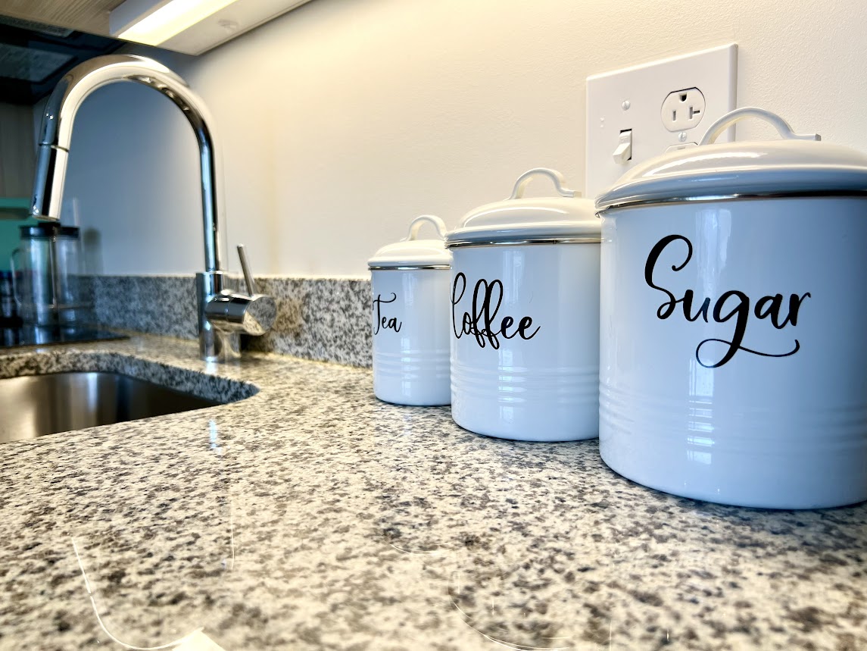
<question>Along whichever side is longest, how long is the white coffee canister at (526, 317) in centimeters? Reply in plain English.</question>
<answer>It's 17.1 cm long.</answer>
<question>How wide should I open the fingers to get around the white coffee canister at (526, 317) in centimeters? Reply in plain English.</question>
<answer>About 9.3 cm, judging by the image.</answer>
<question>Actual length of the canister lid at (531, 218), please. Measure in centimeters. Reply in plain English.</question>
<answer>About 9.4 cm.</answer>
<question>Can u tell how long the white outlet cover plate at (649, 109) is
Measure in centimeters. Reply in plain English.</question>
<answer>Roughly 13.3 cm.</answer>
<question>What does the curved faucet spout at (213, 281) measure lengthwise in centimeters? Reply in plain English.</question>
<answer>Best guess, 33.5 cm.</answer>
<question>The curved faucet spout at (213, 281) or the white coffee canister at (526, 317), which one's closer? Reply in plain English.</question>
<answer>Should be the white coffee canister.</answer>
